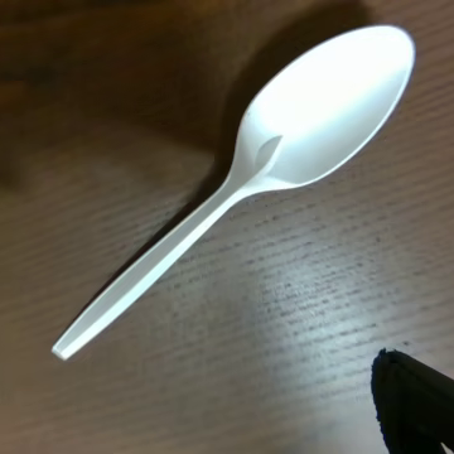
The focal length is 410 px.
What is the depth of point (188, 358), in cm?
17.4
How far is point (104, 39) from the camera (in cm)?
13.4
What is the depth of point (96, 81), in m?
0.14
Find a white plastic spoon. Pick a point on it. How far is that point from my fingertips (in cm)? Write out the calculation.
Where the fingertips would meet: pixel (172, 372), depth ≈ 9.5 cm
White plastic spoon: pixel (320, 107), depth ≈ 13.3 cm
Ahead = object depth - fingertip depth = 13.3 - 9.5 = 3.8 cm
Right of the fingertips ≈ 4.8 cm
Down from the fingertips ≈ -7.3 cm
Total distance = sqrt(ahead^2 + right^2 + down^2) = sqrt(3.8^2 + 4.8^2 + (-7.3)^2) = 9.5 cm
